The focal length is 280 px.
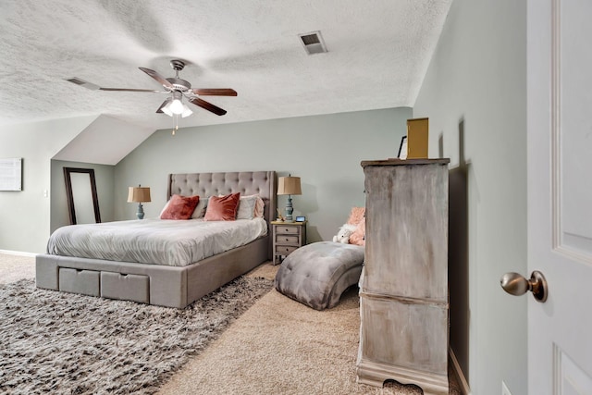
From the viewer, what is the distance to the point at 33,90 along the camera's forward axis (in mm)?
3383

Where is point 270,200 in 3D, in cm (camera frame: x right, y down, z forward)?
(-41, 4, 456)

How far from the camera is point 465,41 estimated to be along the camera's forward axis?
4.98 feet

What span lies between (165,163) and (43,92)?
2.08 metres

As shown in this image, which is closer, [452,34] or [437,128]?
[452,34]

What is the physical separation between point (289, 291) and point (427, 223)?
5.59 feet

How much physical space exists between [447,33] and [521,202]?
1.59 m

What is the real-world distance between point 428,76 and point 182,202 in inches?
147

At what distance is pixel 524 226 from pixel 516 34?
2.08 ft

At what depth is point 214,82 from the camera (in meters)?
3.21

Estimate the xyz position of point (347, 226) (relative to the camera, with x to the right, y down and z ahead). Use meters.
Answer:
(0.66, 0.37, 3.64)

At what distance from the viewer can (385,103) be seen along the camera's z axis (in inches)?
155

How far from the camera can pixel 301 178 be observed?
4.56m

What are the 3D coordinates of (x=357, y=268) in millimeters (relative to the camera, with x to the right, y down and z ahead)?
(629, 728, 2875)

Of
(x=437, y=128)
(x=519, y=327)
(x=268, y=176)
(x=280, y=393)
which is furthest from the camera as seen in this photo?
(x=268, y=176)

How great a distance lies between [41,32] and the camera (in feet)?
7.13

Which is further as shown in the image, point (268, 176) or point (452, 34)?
point (268, 176)

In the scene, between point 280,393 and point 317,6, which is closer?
point 280,393

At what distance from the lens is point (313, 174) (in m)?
4.50

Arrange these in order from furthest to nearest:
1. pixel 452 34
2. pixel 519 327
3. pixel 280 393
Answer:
pixel 452 34 > pixel 280 393 > pixel 519 327

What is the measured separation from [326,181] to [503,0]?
344 cm

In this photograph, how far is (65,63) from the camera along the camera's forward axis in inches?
106

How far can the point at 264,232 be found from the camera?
4410 mm
